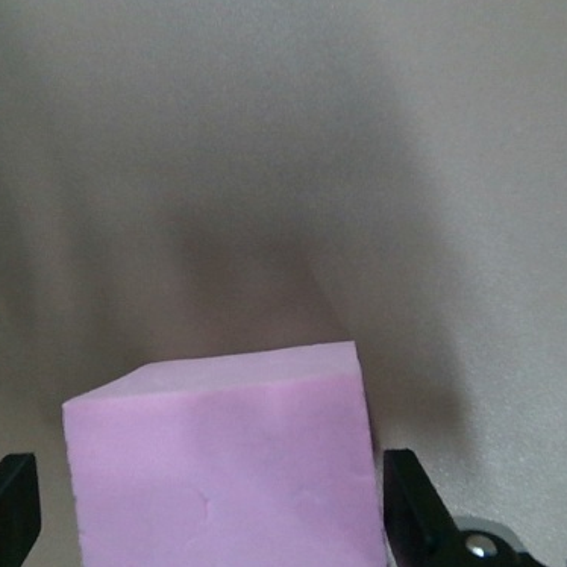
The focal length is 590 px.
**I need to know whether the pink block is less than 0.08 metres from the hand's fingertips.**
yes

